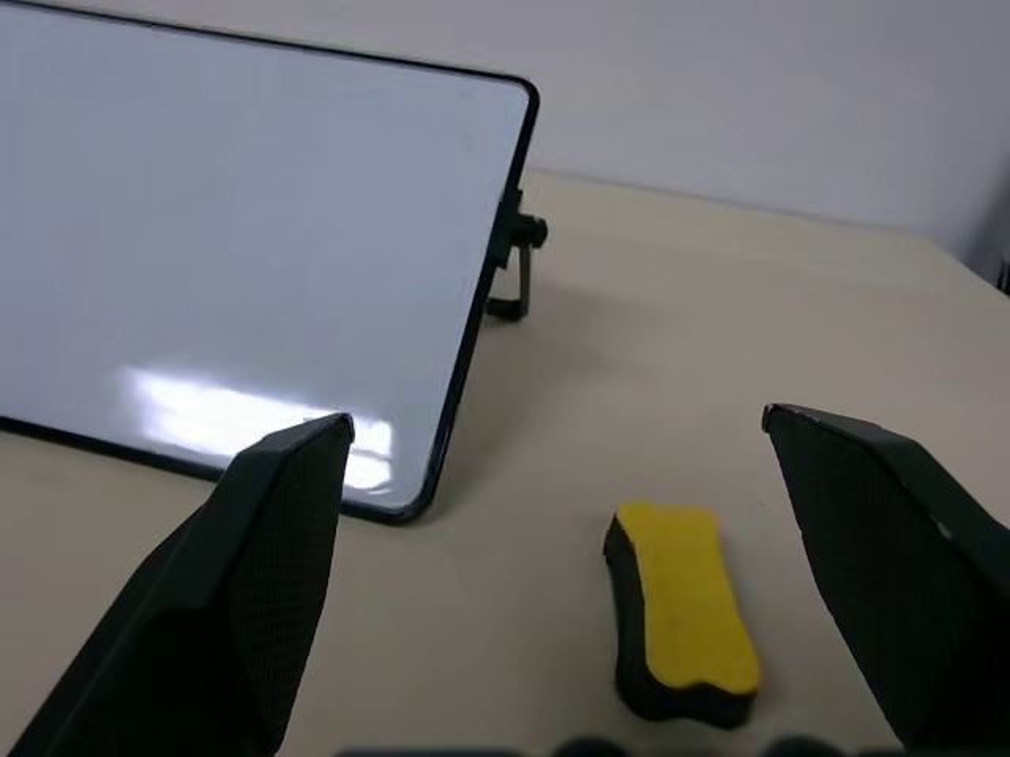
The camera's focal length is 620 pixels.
### open gripper how much for the eraser? No need to be exact.
0.04 m

### how long the eraser in real life
No need to be exact.
0.07 m

### Along the viewing direction, how far away is the eraser? No need to be exact.
0.19 m

